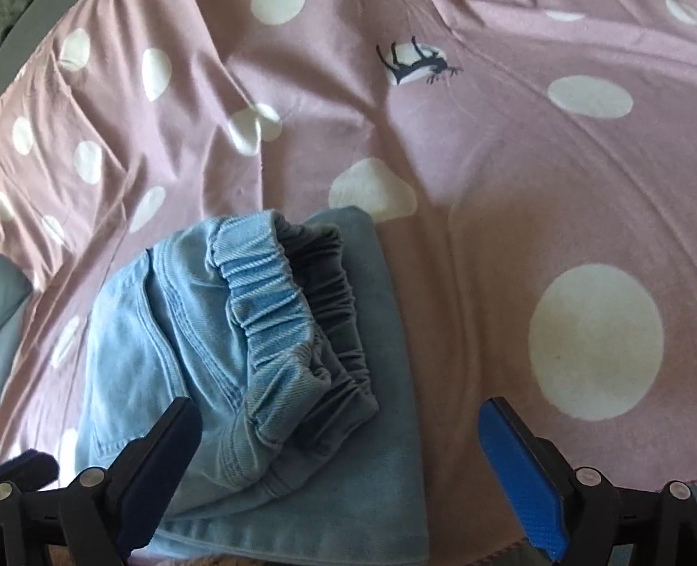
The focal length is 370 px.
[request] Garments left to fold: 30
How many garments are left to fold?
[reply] There are 30 garments left to fold.
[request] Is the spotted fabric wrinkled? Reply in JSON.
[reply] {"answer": "yes"}
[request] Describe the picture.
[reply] A robot gripper's two fingers reach over a folded light-blue denim garment lying on pink fabric with white spots.
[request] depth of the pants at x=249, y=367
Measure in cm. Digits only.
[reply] 13.4
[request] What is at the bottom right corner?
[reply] It is a black gripper finger with a blue inner pad.
